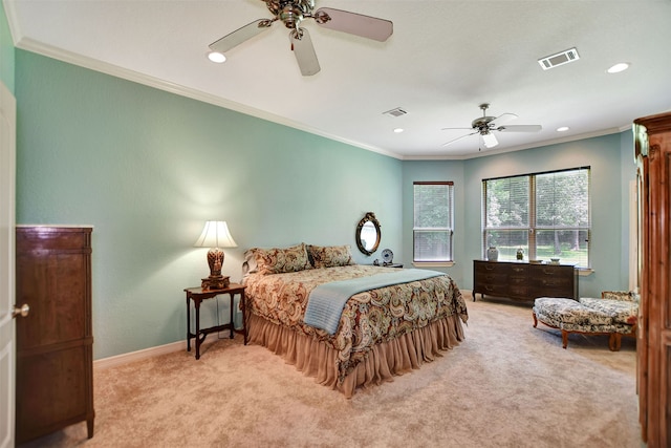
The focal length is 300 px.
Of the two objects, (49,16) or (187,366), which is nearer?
(49,16)

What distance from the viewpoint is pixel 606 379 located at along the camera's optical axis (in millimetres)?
2623

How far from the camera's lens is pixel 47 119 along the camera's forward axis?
2.58m

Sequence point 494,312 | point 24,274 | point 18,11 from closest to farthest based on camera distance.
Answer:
point 24,274
point 18,11
point 494,312

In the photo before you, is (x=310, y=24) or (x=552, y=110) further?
(x=552, y=110)

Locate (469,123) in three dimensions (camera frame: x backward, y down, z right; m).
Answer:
(-4.38, -1.45, 1.92)

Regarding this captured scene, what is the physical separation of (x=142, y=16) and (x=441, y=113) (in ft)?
10.9

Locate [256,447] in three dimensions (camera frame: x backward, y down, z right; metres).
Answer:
(-1.79, 1.31, -0.47)

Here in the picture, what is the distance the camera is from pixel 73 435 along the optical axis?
74.6 inches

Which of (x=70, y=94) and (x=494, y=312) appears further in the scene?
(x=494, y=312)

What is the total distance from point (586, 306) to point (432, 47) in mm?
3404

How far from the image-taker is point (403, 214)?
6.36m

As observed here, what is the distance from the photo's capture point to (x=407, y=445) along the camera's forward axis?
180cm

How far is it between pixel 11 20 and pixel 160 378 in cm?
295

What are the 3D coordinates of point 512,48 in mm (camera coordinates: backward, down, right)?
(-2549, -1466, 1479)

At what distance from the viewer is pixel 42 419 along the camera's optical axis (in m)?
1.72

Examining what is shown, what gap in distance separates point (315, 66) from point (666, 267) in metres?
2.39

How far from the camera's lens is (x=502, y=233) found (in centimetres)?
580

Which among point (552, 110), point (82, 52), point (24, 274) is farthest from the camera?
point (552, 110)

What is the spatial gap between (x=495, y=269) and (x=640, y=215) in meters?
3.80

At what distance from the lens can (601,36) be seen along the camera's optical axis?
93.0 inches

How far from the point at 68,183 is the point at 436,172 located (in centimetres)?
580

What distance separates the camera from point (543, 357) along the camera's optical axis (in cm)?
309
